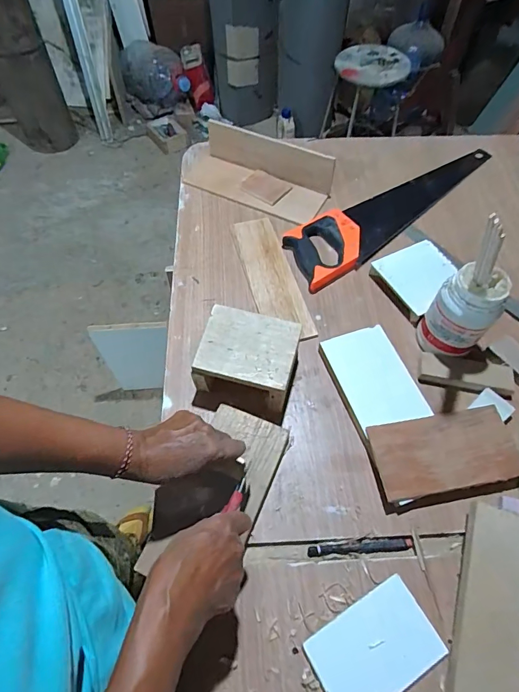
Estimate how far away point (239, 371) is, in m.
0.51
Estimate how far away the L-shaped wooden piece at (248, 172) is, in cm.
76.6
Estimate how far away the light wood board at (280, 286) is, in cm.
66.4
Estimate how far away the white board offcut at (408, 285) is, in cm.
65.2
